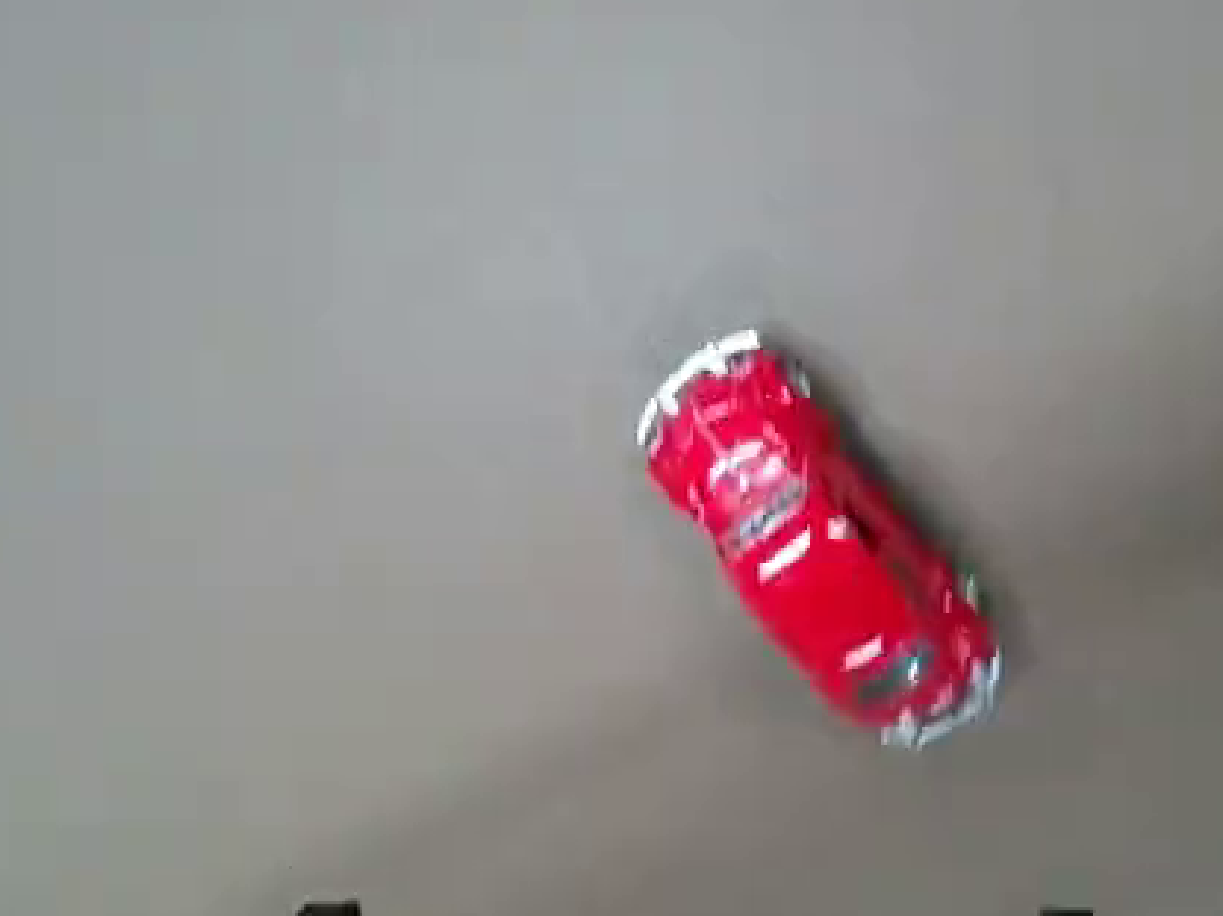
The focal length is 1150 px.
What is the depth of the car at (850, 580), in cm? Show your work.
Physical size ≈ 12.3 cm
Edges: (676, 370), (969, 724)
Size in the image = √((969 − 676)² + (724 − 370)²) = 460 px
Distance = focal length × physical size ÷ size in the image = 1150 × 12.3 ÷ 460 = 30.8 cm
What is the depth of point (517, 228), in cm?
31.1
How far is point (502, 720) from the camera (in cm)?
35.0
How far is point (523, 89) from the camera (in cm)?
30.1
